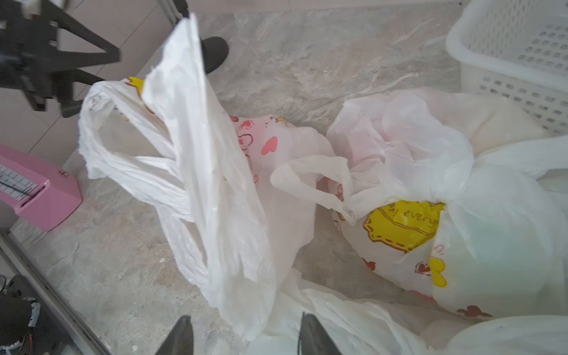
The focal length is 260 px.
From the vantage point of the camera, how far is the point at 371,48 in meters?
0.472

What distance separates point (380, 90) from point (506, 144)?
0.680 ft

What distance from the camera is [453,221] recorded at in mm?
224

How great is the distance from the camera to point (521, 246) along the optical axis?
8.13 inches

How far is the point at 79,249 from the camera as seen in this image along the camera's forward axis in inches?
16.43

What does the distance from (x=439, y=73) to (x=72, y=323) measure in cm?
65.9

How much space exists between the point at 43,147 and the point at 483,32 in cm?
84.7

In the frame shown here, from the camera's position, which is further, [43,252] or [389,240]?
[43,252]

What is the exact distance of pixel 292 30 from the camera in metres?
0.556

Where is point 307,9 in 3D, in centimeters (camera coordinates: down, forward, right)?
(-34.9, 57.6, 4.8)

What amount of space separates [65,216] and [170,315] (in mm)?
331

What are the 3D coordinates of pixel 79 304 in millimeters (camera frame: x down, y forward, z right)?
(189, 368, -326)

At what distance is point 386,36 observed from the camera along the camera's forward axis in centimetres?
47.8

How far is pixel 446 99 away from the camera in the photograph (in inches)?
11.28

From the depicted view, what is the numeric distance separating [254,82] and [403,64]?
10.31 inches

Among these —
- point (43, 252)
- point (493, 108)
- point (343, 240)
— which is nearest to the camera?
point (493, 108)

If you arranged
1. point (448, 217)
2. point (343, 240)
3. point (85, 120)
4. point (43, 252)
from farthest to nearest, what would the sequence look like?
point (43, 252), point (343, 240), point (448, 217), point (85, 120)

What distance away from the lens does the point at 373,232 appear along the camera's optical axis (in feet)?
0.888

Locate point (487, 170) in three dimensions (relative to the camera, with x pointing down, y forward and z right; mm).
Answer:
(-5, 221, 155)

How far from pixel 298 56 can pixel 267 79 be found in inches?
2.95

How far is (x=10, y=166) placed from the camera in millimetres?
383
